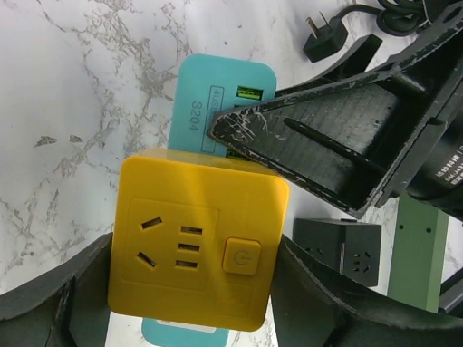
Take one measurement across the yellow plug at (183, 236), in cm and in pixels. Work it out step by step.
True size ≈ 5.7 cm
Edge pixels: (114, 227), (276, 250)
Size in pixels = √((276 - 114)² + (250 - 227)²) = 164 px
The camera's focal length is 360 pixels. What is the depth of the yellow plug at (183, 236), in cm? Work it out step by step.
Depth = focal length × true size / size in pixels = 360 × 5.7 / 164 = 12.5 cm
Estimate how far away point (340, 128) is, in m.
0.161
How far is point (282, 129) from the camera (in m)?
0.162
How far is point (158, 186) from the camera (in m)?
0.120
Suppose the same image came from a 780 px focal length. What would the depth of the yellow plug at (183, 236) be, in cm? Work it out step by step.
Depth = focal length × true size / size in pixels = 780 × 5.7 / 164 = 27.1 cm
